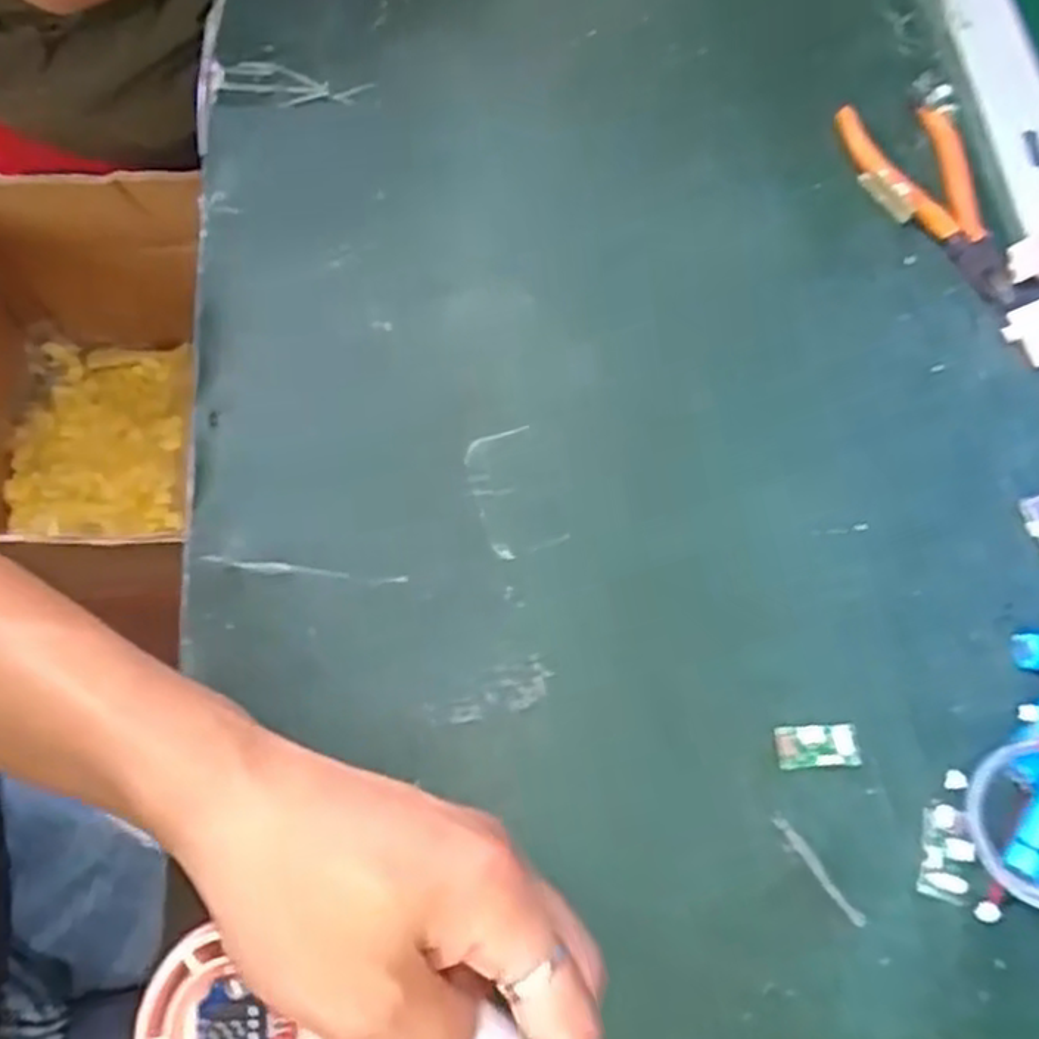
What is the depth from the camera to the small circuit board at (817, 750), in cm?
35.1
